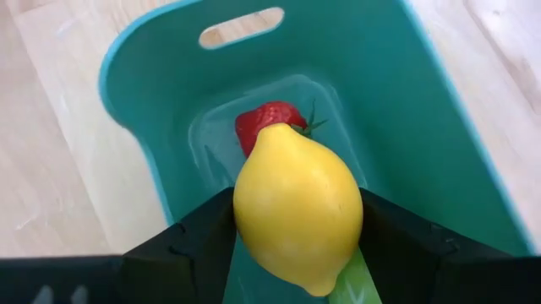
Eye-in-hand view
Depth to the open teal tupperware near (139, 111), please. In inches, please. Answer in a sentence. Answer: The estimated depth of the open teal tupperware near (139, 111) from the camera is 4.1 inches.
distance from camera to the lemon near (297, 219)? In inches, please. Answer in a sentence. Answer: Along the camera's viewing axis, the lemon near (297, 219) is 3.1 inches out.
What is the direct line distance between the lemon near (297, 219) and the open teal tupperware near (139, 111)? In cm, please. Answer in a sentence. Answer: The 3D distance between the lemon near (297, 219) and the open teal tupperware near (139, 111) comes to 7.2 centimeters.
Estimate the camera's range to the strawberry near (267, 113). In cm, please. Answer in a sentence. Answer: In this image, the depth of the strawberry near (267, 113) is roughly 12.4 centimeters.
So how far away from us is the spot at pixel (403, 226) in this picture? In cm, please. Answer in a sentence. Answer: The spot at pixel (403, 226) lies at roughly 7.3 centimeters from the camera.
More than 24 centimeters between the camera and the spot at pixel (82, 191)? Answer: No.
